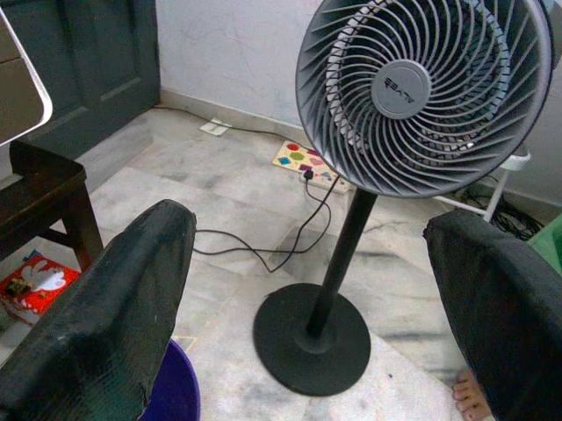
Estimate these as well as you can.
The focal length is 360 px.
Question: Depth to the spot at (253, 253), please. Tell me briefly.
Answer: It's roughly 41.4 inches from the lens.

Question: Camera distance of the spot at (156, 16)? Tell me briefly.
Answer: The depth is 54.0 inches.

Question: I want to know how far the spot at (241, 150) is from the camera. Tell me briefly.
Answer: Estimated at 55.9 inches.

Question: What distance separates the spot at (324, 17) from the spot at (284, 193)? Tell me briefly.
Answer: It's about 35.1 inches.

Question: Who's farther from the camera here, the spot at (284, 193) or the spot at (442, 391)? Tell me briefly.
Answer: The spot at (284, 193) sits farther back.

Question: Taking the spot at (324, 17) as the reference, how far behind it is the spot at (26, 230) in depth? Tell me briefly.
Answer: The spot at (26, 230) is farther by 5.6 inches.

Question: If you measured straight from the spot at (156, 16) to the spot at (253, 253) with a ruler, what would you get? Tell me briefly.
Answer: Just about 39.9 inches.

